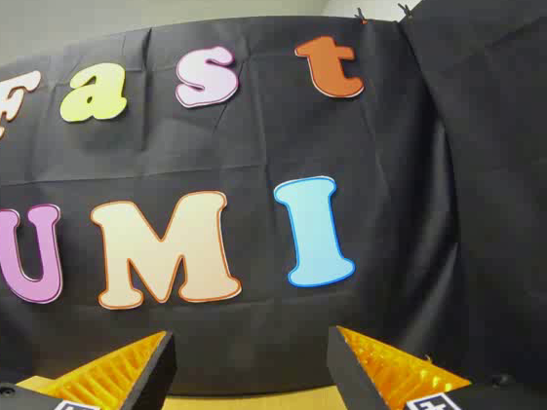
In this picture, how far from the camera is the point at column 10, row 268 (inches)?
21.3 inches

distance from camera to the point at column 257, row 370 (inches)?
26.3 inches

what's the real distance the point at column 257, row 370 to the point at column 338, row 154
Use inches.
25.3 inches

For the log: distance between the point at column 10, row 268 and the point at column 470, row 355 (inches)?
49.9 inches

